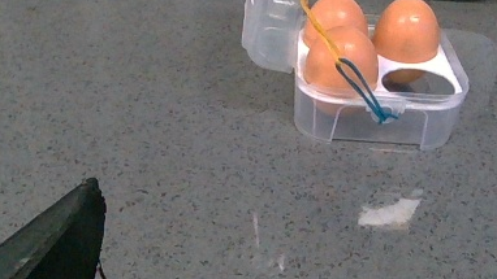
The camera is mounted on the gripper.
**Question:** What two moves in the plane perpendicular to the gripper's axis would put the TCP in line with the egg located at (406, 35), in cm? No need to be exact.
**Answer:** 8 cm right, then 6 cm down.

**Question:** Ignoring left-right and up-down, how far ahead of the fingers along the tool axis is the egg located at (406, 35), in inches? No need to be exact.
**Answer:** About 9 in.

